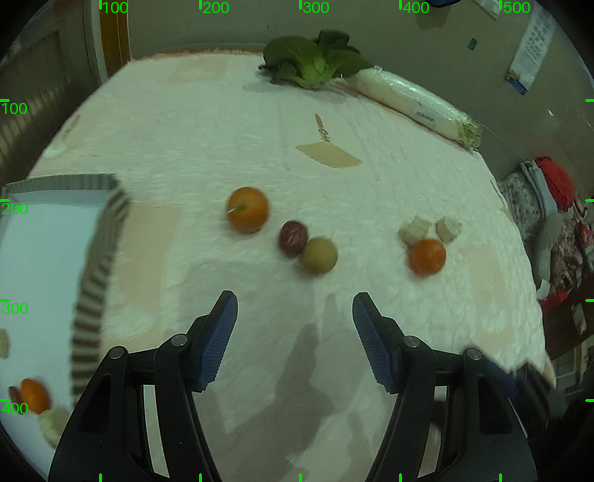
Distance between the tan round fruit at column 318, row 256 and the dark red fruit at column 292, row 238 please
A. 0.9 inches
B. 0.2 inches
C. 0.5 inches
A.
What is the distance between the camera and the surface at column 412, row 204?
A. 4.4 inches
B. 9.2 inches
B.
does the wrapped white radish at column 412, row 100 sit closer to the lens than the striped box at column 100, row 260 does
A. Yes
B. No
B.
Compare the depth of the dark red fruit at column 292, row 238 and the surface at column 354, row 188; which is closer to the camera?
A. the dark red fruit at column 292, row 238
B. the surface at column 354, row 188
A.
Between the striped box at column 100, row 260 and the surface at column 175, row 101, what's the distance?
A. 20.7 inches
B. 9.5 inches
B.
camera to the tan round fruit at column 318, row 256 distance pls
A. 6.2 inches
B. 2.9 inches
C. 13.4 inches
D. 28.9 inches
A.
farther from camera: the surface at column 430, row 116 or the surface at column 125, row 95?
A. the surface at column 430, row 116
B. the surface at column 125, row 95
A.
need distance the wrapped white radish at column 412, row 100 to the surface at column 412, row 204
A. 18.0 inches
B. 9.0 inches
B.
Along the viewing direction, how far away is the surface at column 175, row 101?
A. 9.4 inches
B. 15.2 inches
A.
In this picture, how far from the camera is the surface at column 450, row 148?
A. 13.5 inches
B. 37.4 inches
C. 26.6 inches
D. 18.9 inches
A.
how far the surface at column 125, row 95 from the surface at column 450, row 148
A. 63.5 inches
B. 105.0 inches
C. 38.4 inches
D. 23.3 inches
D.
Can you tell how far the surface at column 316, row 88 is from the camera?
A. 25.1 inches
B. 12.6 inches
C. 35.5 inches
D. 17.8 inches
B.
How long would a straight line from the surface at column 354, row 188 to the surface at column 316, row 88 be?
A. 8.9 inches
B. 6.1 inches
A.
